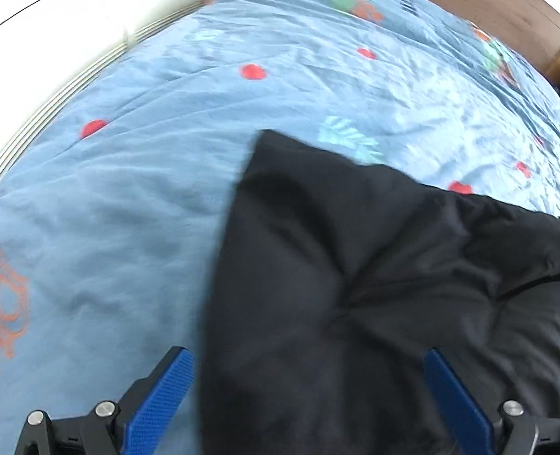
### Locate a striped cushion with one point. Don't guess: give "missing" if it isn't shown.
missing

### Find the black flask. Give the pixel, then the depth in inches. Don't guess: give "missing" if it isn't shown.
missing

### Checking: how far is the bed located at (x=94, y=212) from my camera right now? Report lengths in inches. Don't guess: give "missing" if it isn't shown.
9.7 inches.

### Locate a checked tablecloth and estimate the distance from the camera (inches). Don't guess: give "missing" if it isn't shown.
missing

